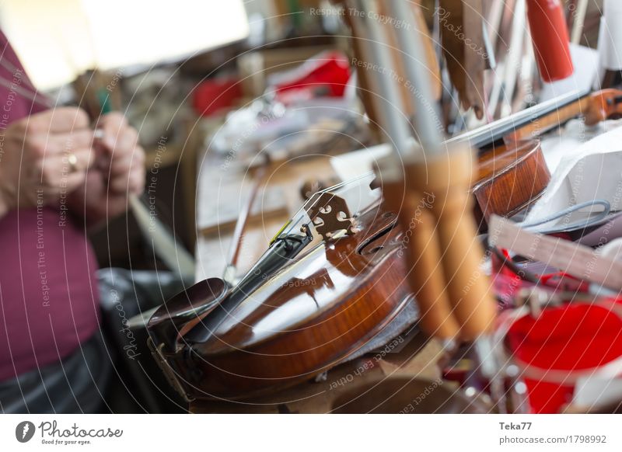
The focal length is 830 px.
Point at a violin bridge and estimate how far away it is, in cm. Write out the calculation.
Pixel: (330, 214)
Endpoints: (312, 196), (347, 233)
Apparent size = sqrt((347 - 312)^2 + (233 - 196)^2) = 51 px
Real size ≈ 3.9 cm
Distance from the camera = focal length * real size / apparent size = 830 * 3.9 / 51 = 63.5 cm
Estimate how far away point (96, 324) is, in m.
0.683
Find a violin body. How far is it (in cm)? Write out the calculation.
Pixel: (302, 316)
Endpoints: (178, 386), (404, 262)
Apparent size = sqrt((404 - 178)^2 + (386 - 262)^2) = 258 px
Real size ≈ 17.8 cm
Distance from the camera = focal length * real size / apparent size = 830 * 17.8 / 258 = 57.3 cm
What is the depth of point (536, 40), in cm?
59.2
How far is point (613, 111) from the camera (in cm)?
58.5
